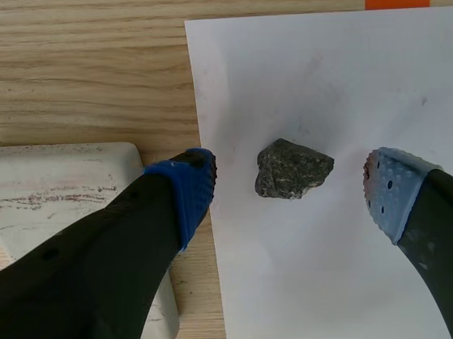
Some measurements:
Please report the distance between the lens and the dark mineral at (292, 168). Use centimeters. 10.7 centimeters
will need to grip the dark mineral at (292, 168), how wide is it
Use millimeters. 24 millimeters
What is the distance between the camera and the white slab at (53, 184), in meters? 0.116 meters
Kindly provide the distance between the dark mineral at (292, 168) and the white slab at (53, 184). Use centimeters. 8.8 centimeters
